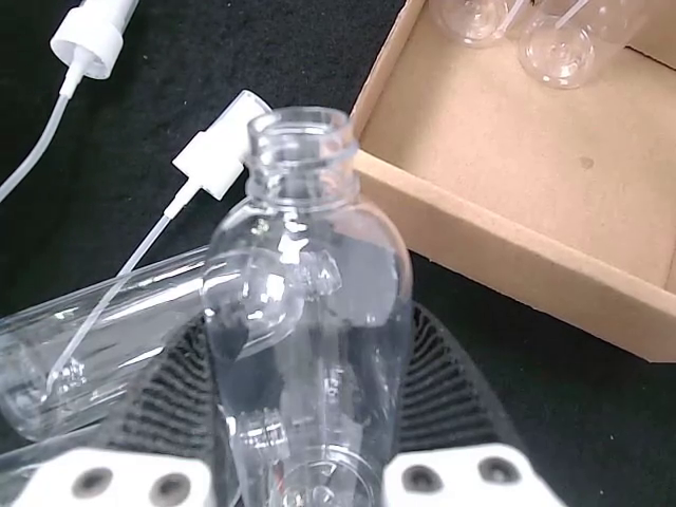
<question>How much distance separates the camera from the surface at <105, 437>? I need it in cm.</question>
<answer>8.3</answer>
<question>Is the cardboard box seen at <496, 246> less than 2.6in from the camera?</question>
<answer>No.</answer>
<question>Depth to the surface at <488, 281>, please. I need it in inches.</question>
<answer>7.2</answer>
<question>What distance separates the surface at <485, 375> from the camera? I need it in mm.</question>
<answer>189</answer>
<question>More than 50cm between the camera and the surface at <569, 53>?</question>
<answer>No.</answer>
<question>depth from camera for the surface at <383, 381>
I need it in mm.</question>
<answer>108</answer>
